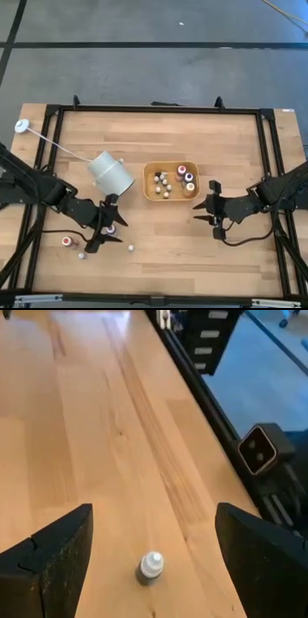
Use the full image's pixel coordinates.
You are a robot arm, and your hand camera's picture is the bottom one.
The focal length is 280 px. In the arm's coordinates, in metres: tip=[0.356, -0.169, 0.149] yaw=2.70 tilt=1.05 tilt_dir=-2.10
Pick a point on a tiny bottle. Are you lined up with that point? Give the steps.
Tiny bottle: at (150, 566)
Going straight down, the gripper lands at: (104, 610)
Error right in the image ≈ 0.032 m
Error up in the image ≈ 0.027 m
Image right, in the arm's axes = (cos(yaw), sin(yaw)) = (cos(2.70), sin(2.70)) = (-0.904, 0.427)
Image up, in the arm's axes = (-sin(yaw), cos(yaw)) = (-0.427, -0.904)
Move = error right × image right + error up × image up = 0.032 × (-0.904, 0.427) + 0.027 × (-0.427, -0.904) = (-0.040, -0.011) m
New position = tip + move = (0.356, -0.169) + (-0.040, -0.011) = (0.316, -0.180) m
Distance to move = √((-0.040)² + (-0.011)²) = 0.041 m
Lined up (within 0.02 m)? 0.041 ≥ 0.02, so no
